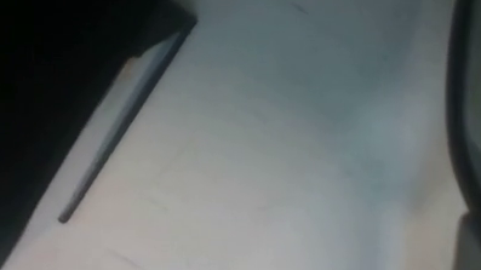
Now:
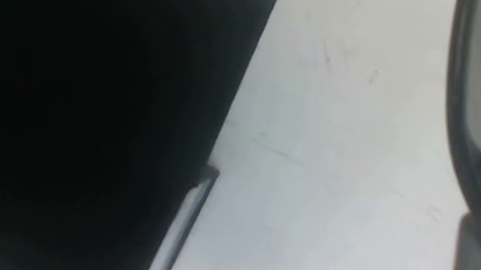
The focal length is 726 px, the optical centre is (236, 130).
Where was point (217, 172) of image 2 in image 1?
[193, 19]
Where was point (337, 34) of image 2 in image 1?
out of view
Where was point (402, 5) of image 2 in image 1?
out of view
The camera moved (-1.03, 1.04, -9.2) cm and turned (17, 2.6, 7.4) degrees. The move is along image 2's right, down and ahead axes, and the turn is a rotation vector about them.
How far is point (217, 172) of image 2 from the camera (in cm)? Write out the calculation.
Same point in image 1: (193, 19)
Lens distortion: small
Without the rotation = (193, 19) rotated by (-17, -2.6, -7.4) degrees = (160, 244)
Parallax in y = 244 − 172 = 72 px
Pixels from centre = 244 − 130 = 114 px
Depth = (focal length × move down − pixels from centre × move ahead) ÷ parallax = (726 × 1.04 − 114 × (-9.2)) ÷ 72 = (755.04 − (-1048.8)) ÷ 72 = 1803.84 ÷ 72 = 25.1 cm
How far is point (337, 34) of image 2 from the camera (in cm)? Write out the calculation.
Same point in image 1: out of view, so can't triangulate
Depth ≈ 24.5 cm
